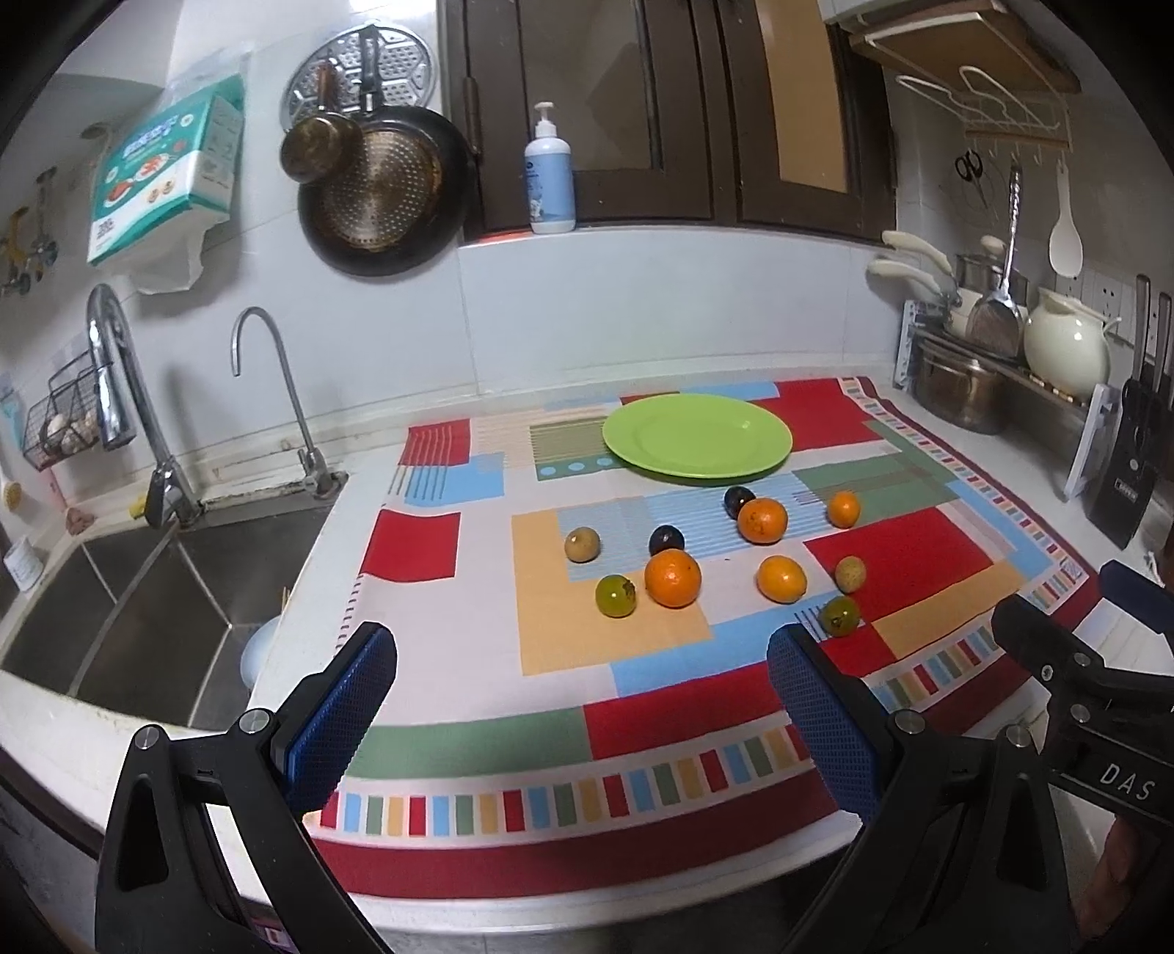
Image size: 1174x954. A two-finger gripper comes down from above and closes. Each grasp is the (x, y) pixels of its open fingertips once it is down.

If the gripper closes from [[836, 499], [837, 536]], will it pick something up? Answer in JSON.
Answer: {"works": true}

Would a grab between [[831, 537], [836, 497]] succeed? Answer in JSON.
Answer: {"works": true}

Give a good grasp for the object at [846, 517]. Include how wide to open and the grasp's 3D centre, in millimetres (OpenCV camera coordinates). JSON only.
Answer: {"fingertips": [[823, 530], [861, 508]], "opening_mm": 63, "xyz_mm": [233, 18, 354]}

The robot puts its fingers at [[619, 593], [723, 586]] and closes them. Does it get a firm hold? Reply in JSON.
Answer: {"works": false, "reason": "blocked"}

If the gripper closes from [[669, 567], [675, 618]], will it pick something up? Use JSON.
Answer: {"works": true}

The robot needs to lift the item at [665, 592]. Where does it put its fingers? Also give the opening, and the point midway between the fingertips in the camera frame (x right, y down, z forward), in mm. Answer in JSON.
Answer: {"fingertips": [[634, 585], [710, 587]], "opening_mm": 54, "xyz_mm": [64, 62, 307]}

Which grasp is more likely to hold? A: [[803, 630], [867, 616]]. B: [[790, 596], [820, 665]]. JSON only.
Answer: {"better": "A", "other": "misses"}

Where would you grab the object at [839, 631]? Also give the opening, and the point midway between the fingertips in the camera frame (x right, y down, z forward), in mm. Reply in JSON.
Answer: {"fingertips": [[806, 610], [867, 636]], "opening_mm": 49, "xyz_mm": [173, 85, 262]}

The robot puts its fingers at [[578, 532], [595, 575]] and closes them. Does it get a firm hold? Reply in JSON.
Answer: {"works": true}

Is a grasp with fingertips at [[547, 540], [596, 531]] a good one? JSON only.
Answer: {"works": false, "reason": "misses"}

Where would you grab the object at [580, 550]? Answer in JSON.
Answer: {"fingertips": [[557, 558], [609, 550]]}

